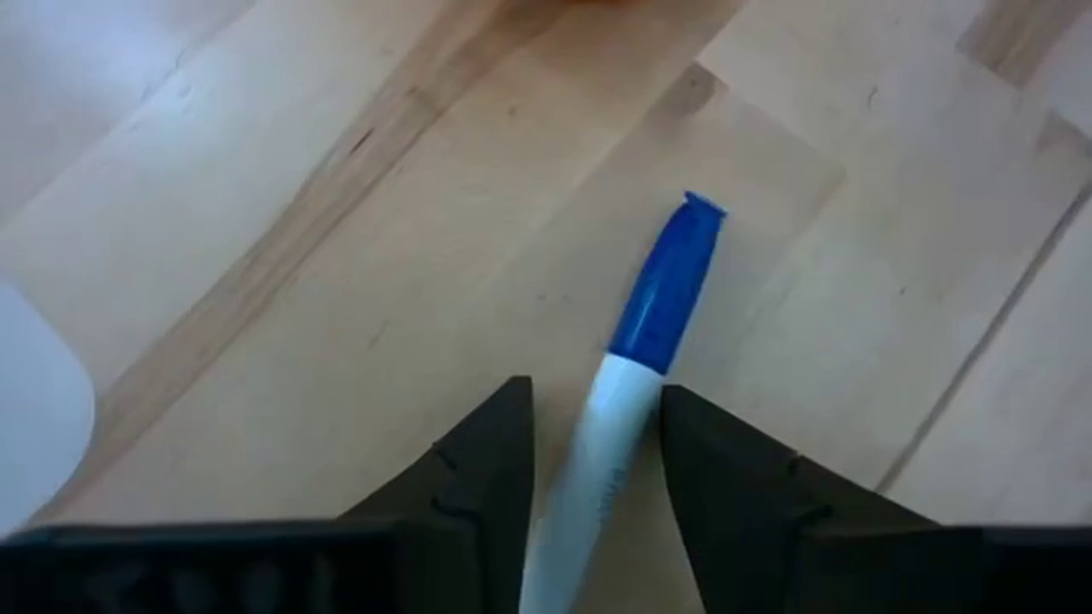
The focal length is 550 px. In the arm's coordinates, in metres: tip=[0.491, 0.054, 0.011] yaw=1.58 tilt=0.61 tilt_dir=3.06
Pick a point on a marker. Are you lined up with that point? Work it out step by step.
Marker: pixel (664, 299)
Spot straight below the gripper: (601, 408)
Error right in the image ≈ 0.009 m
Error up in the image ≈ 0.018 m
Image right, in the arm's axes = (cos(yaw), sin(yaw)) = (cos(1.58), sin(1.58)) = (-0.009, 1.000)
Image up, in the arm's axes = (-sin(yaw), cos(yaw)) = (-1.000, -0.009)
Move = error right × image right + error up × image up = 0.009 × (-0.009, 1.000) + 0.018 × (-1.000, -0.009) = (-0.018, 0.009) m
New position = tip + move = (0.491, 0.054) + (-0.018, 0.009) = (0.473, 0.063) m
Distance to move = √((-0.018)² + 0.009²) = 0.02012 m
Lined up (within 0.02 m)? 0.02012 ≥ 0.02, so no
